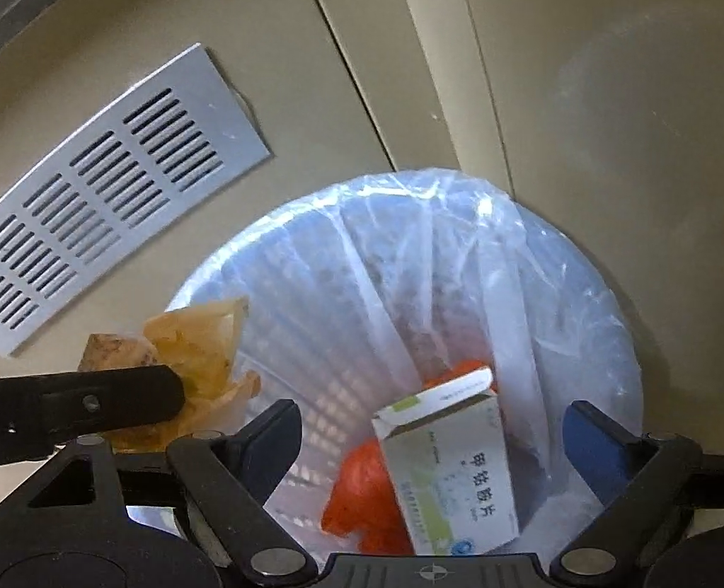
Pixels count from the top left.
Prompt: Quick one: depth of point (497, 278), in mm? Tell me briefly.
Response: Point (497, 278) sits 258 mm from the camera.

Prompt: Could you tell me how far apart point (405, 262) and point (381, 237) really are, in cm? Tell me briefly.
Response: Point (405, 262) and point (381, 237) are 2.1 cm apart.

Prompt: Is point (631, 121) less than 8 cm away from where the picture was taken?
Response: No

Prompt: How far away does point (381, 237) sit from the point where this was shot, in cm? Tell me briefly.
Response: Looking through the camera, point (381, 237) is about 29.3 cm away.

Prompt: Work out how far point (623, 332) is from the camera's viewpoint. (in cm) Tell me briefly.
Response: Looking through the camera, point (623, 332) is about 19.2 cm away.

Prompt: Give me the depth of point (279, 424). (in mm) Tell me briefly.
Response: Measured from the camera, point (279, 424) is 119 mm away.

